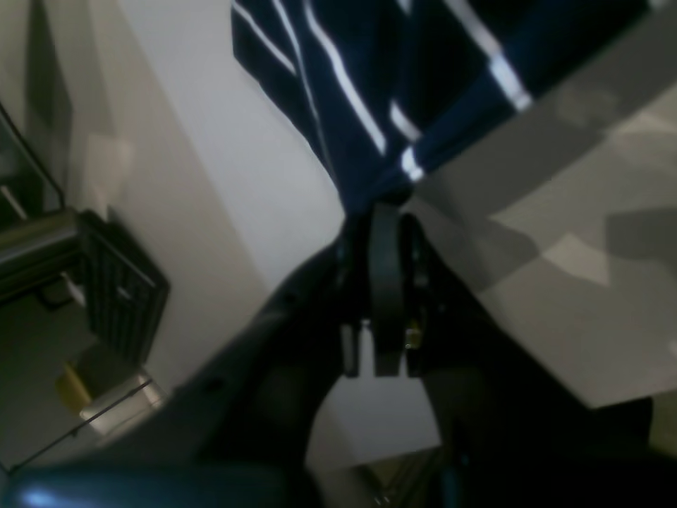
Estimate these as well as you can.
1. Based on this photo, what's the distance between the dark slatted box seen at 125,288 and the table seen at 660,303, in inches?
Roughly 22.8 in.
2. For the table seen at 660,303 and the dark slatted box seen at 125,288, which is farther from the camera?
The dark slatted box.
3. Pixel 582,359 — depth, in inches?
Roughly 5.9 in.
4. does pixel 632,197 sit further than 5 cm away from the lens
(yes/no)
Yes.
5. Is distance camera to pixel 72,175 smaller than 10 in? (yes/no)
No.
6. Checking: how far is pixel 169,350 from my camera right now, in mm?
Roughly 682 mm.
